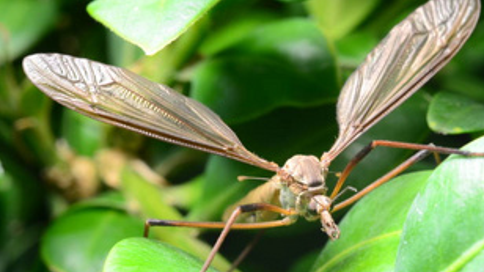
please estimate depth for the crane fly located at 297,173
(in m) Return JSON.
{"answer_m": 0.087}
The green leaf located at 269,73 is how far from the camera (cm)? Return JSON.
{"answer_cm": 8.9}
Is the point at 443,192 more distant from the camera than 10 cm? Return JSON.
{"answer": false}
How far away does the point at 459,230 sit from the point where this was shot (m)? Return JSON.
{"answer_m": 0.069}
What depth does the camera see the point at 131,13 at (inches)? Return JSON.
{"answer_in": 3.0}
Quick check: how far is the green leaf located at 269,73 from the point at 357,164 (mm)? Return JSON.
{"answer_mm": 10}
